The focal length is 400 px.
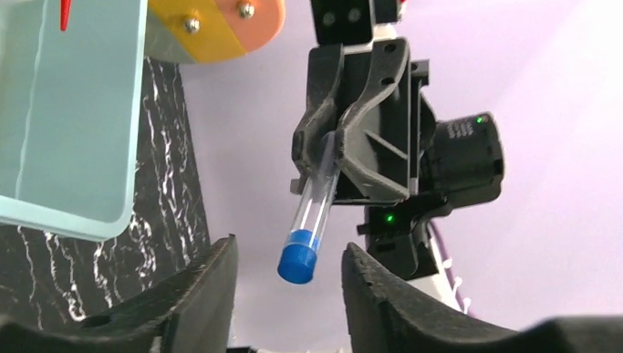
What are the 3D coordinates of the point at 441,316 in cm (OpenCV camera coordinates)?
(2.5, 2.7, 7.6)

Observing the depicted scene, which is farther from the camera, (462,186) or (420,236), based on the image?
(420,236)

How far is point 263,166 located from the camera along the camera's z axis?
2.638 ft

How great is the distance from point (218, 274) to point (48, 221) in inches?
7.10

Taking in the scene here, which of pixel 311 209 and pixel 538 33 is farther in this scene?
pixel 538 33

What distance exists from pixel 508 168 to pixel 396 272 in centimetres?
49.4

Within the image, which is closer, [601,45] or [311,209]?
[311,209]

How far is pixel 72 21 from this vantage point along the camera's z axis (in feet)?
1.221

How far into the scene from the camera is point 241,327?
88.4 centimetres

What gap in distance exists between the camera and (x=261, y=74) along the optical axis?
0.771m

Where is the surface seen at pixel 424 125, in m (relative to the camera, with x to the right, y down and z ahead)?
(0.088, -0.039, 0.314)

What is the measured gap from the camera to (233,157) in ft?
2.646

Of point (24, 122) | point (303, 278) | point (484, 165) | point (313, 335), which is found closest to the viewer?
point (303, 278)

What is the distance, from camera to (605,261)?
0.761 m

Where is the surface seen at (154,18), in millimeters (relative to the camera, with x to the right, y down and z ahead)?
(-197, -198, 493)

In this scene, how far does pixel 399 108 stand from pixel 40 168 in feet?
0.994

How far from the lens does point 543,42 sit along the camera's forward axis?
0.708m

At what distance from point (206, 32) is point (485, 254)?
0.649m

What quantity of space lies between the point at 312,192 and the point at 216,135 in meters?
0.678

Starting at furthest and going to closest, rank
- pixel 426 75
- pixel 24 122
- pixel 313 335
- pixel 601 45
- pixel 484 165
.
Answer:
1. pixel 313 335
2. pixel 601 45
3. pixel 24 122
4. pixel 484 165
5. pixel 426 75

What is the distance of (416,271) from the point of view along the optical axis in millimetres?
360

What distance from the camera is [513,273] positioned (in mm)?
787

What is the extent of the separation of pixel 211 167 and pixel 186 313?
0.760 meters
